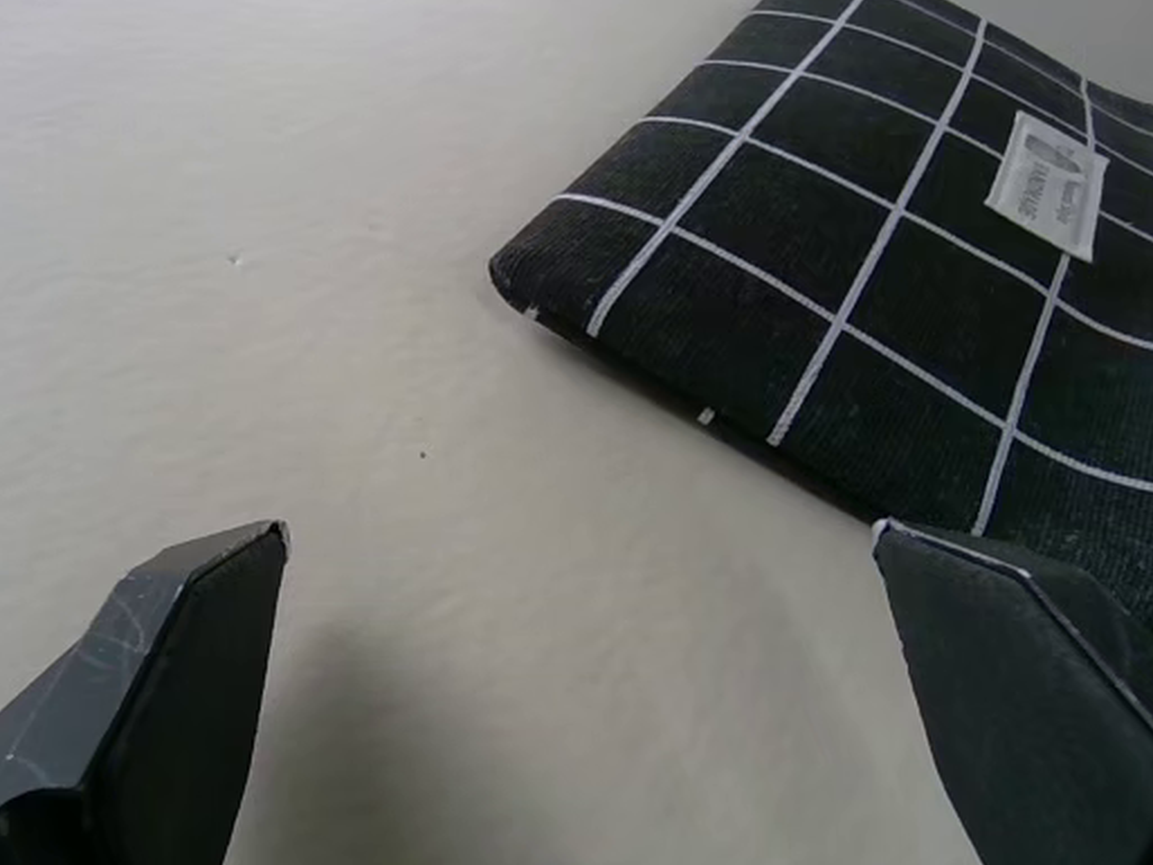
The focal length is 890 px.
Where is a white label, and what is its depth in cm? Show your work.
Location: (1048, 176)
Opposite edges: (1004, 161), (1098, 208)
Apparent size = sqrt((1098 - 1004)^2 + (208 - 161)^2) = 105 px
Real size: about 2.6 cm
Depth = focal length * real size / apparent size = 890 * 2.6 / 105 = 22.0 cm
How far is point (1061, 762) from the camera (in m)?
0.07
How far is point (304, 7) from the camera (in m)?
0.22
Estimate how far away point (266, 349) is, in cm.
14.5
